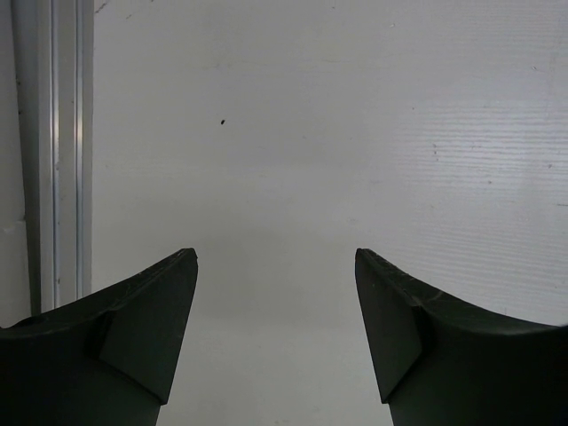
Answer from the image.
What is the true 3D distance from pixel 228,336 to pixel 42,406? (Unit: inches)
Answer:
It's about 10.3 inches.
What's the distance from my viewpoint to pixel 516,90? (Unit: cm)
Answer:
24.4 centimeters from the camera.
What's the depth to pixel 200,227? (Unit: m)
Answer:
The depth is 0.310 meters.
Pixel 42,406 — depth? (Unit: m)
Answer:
0.061 meters, roughly.
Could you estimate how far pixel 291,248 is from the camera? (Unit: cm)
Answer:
It's roughly 29.2 centimeters from the lens.
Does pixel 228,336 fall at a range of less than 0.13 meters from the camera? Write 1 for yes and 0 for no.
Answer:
0
